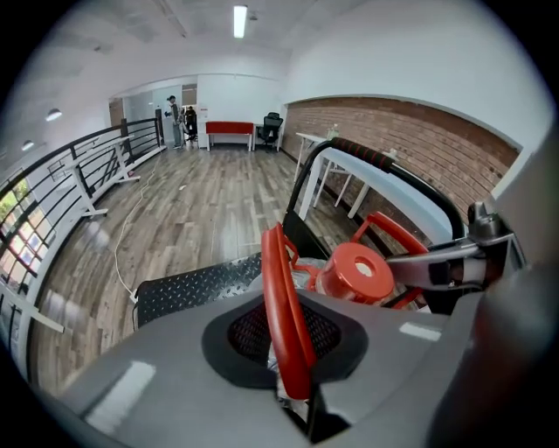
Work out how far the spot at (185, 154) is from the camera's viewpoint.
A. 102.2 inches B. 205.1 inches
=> A
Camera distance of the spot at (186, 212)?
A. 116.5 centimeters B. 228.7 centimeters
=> A
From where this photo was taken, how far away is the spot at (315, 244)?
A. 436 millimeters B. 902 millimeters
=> A
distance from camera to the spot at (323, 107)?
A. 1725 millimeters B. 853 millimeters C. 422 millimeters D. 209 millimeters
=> A
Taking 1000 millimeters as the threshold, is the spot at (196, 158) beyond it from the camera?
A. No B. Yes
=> B
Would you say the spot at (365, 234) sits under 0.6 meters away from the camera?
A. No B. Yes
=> A
